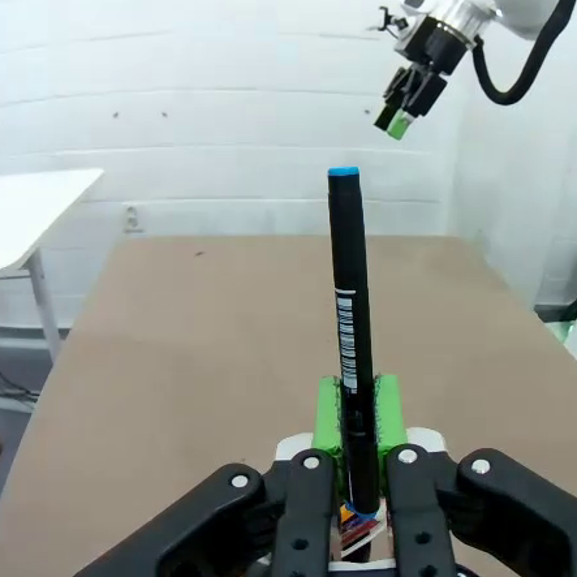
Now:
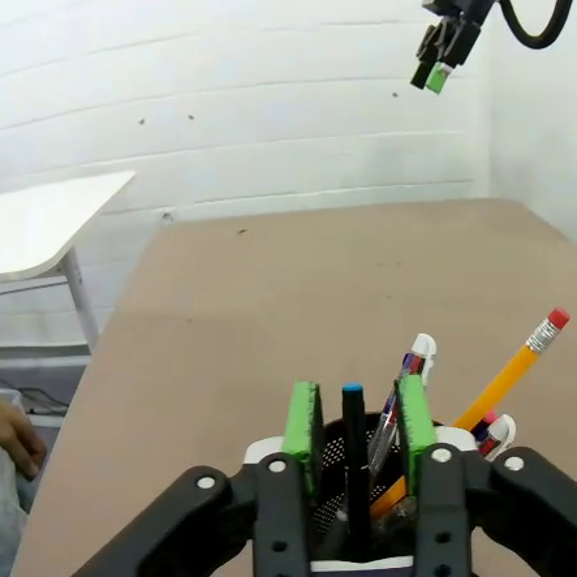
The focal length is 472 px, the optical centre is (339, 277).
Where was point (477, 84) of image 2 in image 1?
[451, 103]
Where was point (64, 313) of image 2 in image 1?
[23, 295]
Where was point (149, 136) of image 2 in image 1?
[121, 129]
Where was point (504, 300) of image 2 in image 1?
[437, 351]
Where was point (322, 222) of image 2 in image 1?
[276, 250]
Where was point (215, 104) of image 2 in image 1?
[189, 105]
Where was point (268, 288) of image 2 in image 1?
[218, 319]
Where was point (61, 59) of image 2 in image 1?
[43, 44]
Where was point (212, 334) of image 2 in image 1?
[162, 363]
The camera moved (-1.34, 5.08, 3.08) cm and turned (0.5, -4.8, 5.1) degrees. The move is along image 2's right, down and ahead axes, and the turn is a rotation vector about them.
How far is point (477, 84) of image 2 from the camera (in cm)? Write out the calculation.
In image 1: (451, 103)
Lens distortion: too large to triangulate
Depth by eye ≈ 149.8 cm
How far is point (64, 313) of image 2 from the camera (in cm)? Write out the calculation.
In image 1: (23, 295)
Lens distortion: too large to triangulate
Depth by eye ≈ 170.1 cm
